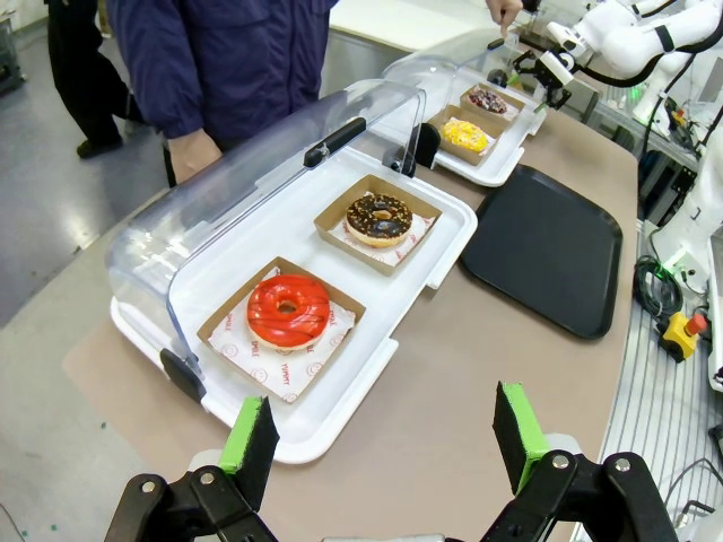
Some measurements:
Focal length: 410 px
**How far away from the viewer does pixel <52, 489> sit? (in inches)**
35.1 inches

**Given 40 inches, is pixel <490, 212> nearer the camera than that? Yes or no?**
yes

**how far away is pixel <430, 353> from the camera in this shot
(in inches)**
19.0 inches

